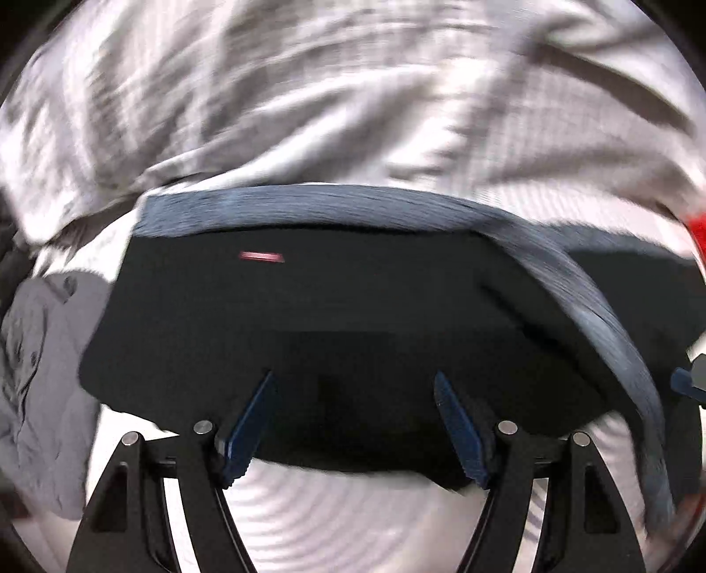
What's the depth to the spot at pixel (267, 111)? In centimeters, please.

Roughly 21.3 centimeters.

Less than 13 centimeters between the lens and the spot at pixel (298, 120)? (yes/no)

No.

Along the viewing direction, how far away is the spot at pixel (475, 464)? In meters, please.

Roughly 0.069 meters.

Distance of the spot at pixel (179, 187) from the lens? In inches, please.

Roughly 10.5 inches.

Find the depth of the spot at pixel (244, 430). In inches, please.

Roughly 3.1 inches.

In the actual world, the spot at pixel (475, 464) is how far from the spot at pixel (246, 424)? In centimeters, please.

Roughly 7.8 centimeters.

